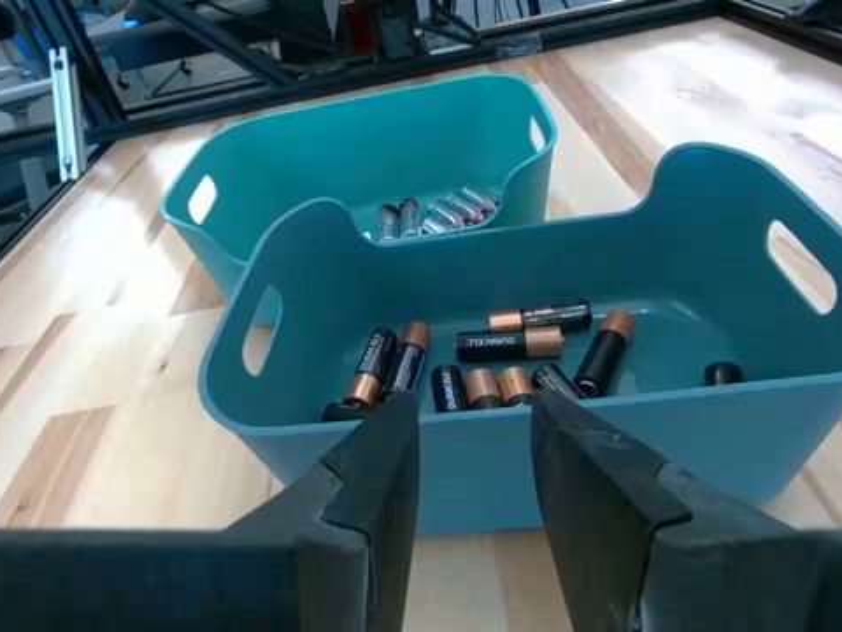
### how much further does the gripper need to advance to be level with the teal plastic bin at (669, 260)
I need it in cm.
16.4 cm.

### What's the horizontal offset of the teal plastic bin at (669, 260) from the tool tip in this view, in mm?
108 mm to the right.

